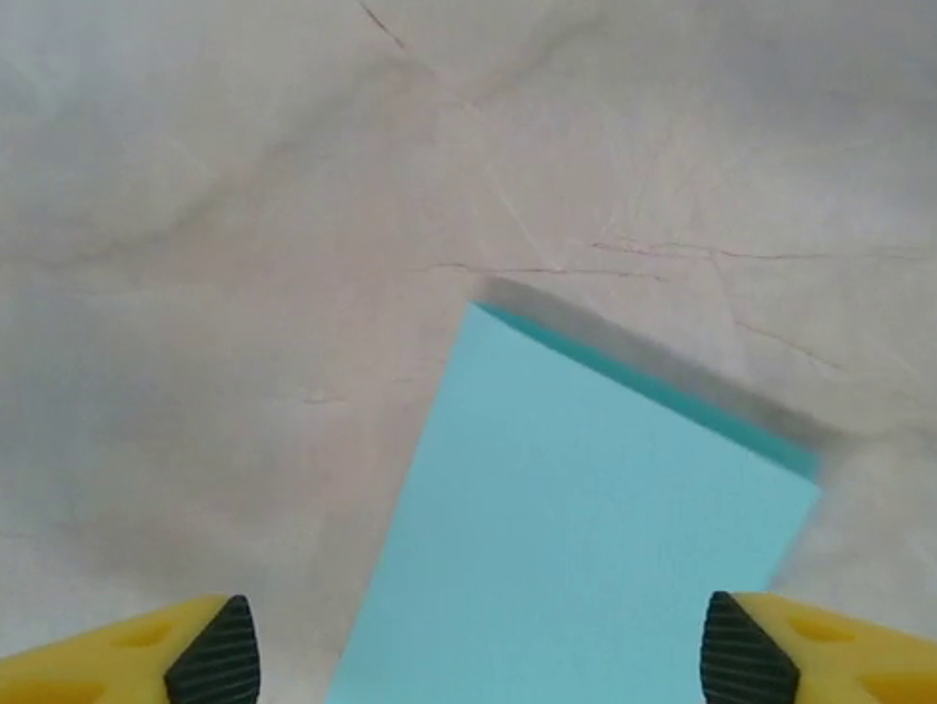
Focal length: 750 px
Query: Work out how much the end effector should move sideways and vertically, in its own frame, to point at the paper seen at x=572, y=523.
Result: 3 cm to the right; 6 cm down
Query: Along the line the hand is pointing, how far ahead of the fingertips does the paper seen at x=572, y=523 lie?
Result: 9 cm
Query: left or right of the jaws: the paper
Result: right
